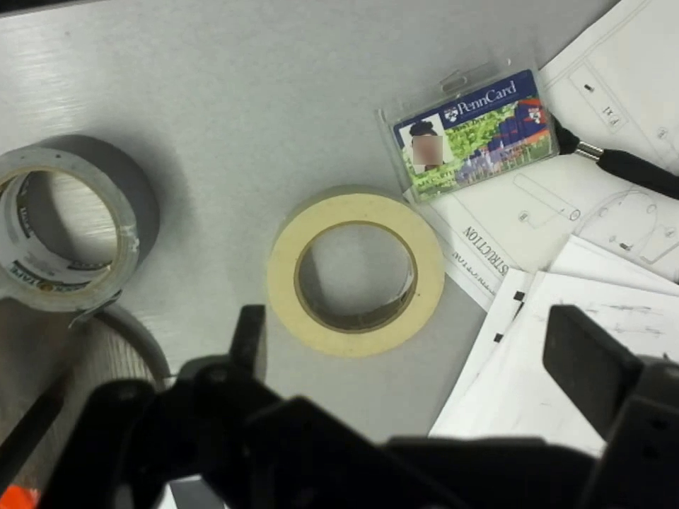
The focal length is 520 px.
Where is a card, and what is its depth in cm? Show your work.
Position in the image: (471, 134)
Endpoints: (402, 161), (546, 110)
Apparent size = √((546 − 402)² + (161 − 110)²) = 153 px
Actual size ≈ 9.0 cm
Depth = focal length × actual size ÷ apparent size = 520 × 9.0 ÷ 153 = 30.6 cm
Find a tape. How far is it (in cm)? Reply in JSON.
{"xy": [357, 341], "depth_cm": 36.4}
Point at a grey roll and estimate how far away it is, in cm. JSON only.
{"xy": [135, 198], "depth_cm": 31.1}
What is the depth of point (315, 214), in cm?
32.7
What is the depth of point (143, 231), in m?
0.316
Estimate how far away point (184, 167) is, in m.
0.339
